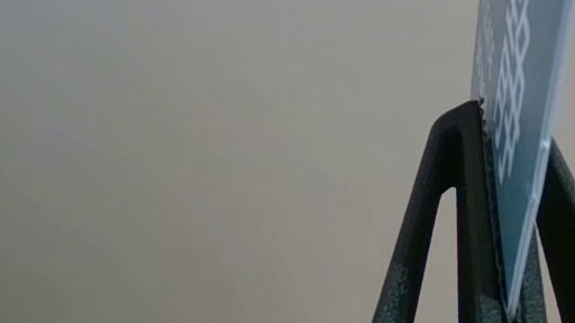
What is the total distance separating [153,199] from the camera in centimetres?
63.8

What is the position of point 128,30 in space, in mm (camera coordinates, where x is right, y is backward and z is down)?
(-116, -577, -99)

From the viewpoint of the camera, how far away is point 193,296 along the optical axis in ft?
2.21

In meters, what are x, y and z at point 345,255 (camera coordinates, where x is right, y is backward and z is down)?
(0.052, -0.628, 0.081)

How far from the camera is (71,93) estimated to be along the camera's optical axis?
60.8 cm

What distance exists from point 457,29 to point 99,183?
32.4 cm

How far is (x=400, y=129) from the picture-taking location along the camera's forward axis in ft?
1.87

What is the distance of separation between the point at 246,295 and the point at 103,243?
0.429ft

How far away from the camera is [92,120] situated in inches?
24.21

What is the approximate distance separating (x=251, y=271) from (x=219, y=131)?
0.14m

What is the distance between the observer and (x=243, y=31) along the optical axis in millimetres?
559

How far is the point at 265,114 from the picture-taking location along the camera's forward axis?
585 millimetres

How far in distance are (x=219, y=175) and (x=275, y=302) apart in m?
0.13

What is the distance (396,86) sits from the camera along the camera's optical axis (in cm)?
55.6

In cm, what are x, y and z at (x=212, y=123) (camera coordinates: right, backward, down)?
(-5.7, -59.8, -3.0)

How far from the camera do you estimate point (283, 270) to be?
646 millimetres

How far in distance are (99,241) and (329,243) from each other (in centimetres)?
20.1

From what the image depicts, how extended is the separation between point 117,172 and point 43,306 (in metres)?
0.17
